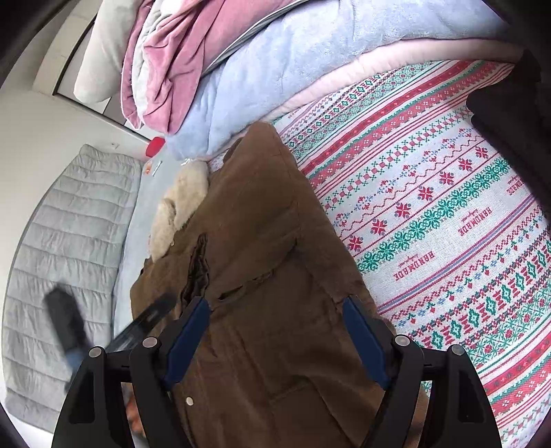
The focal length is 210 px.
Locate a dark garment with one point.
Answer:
(517, 121)

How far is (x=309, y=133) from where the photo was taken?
0.960 feet

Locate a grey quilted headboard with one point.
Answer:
(62, 241)

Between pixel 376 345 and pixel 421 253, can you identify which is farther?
pixel 421 253

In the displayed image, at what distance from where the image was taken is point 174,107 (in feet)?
0.996

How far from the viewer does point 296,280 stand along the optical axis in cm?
21.3

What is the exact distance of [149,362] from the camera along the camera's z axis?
58 mm

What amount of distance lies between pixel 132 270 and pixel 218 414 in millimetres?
701

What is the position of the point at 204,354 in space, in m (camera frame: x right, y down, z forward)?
(-0.104, 0.159, 0.257)

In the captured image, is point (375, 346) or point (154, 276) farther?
point (154, 276)

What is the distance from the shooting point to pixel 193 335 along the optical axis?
0.291 ft

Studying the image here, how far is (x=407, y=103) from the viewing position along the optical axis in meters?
0.193

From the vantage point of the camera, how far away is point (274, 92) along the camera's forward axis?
0.931 ft

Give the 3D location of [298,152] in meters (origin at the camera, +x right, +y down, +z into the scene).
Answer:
(0.030, -0.133, 0.293)

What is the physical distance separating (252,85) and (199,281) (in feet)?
1.070

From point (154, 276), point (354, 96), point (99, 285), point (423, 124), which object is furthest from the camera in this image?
point (99, 285)

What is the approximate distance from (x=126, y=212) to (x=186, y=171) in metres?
0.863

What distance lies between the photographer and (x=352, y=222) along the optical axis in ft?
0.691

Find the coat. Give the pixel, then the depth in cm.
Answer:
[276, 283], 22.8 cm

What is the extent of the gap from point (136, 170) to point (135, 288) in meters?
1.165
